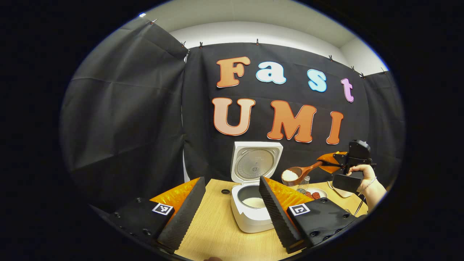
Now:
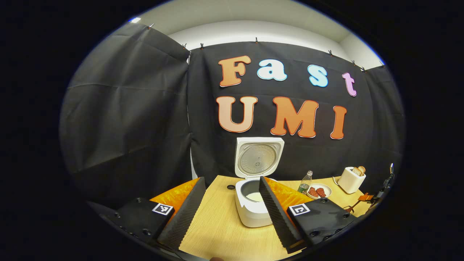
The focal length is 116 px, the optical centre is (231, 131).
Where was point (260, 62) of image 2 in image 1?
[259, 64]
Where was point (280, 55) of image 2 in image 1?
[280, 58]
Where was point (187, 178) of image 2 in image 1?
[179, 181]
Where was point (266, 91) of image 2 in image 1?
[264, 94]
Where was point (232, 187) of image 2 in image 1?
[227, 191]
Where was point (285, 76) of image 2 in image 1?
[284, 79]
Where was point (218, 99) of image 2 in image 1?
[214, 100]
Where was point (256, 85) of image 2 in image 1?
[254, 87]
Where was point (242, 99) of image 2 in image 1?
[239, 101]
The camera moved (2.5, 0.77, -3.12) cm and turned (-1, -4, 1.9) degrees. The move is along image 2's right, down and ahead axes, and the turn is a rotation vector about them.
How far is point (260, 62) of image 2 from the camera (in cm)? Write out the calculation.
In image 1: (259, 64)
Lens distortion: too large to triangulate
Estimated depth ≈ 77.1 cm
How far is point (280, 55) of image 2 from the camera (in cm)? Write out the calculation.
In image 1: (280, 58)
Lens distortion: too large to triangulate
Estimated depth ≈ 70.8 cm
